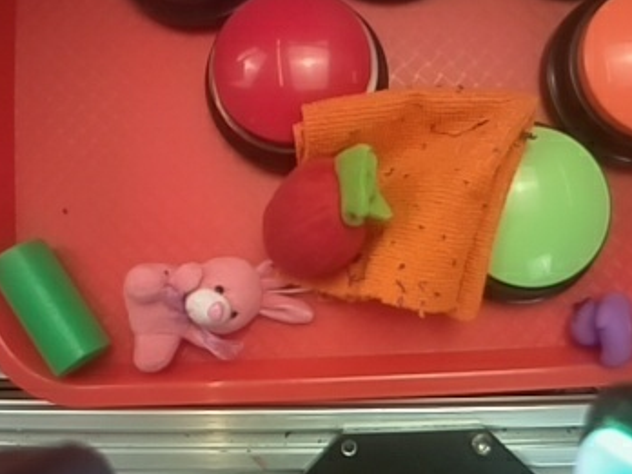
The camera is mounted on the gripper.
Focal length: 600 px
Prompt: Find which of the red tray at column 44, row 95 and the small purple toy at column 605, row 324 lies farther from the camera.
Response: The red tray

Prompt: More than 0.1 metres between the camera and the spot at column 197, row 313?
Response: Yes

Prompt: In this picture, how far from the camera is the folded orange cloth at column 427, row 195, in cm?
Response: 23.3 centimetres

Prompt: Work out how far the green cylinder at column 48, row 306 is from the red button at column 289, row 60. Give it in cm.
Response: 14.9 centimetres

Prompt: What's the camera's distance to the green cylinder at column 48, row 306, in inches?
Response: 10.5 inches

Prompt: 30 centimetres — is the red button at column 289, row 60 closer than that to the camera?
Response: Yes

